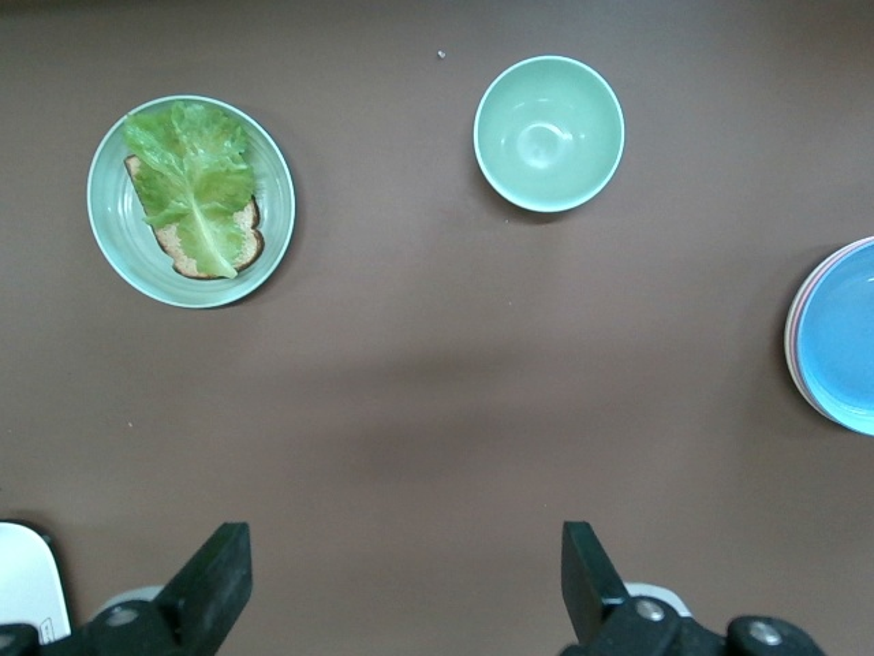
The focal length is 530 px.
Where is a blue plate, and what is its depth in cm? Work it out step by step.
Location: (839, 335)
Opposite edges: (835, 263), (835, 420)
Apparent size = 420 - 263 = 157 px
Actual size: about 15.8 cm
Depth = focal length * actual size / apparent size = 530 * 15.8 / 157 = 53.3 cm
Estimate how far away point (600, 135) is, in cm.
48.5
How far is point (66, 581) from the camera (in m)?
0.58
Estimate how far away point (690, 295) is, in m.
0.54
